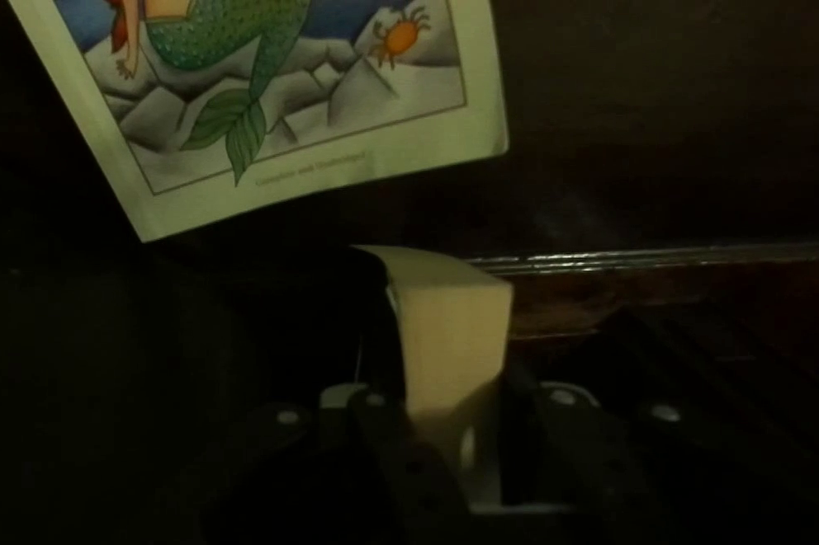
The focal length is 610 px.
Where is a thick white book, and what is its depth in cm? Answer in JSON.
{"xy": [249, 104], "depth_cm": 18.2}
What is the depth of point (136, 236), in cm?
22.6
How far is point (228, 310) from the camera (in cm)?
23.7
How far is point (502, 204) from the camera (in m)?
0.234
